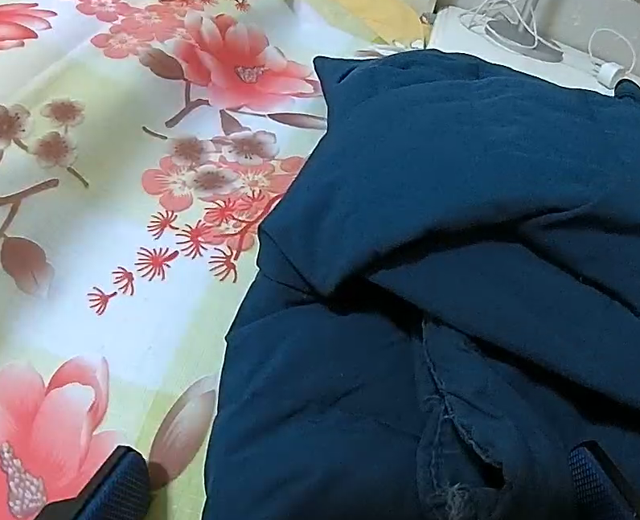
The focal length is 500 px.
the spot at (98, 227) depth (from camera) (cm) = 16.0
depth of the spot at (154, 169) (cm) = 18.6
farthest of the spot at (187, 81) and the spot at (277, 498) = spot at (187, 81)
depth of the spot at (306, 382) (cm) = 11.5
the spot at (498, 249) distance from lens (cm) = 11.6
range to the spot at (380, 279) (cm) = 12.0
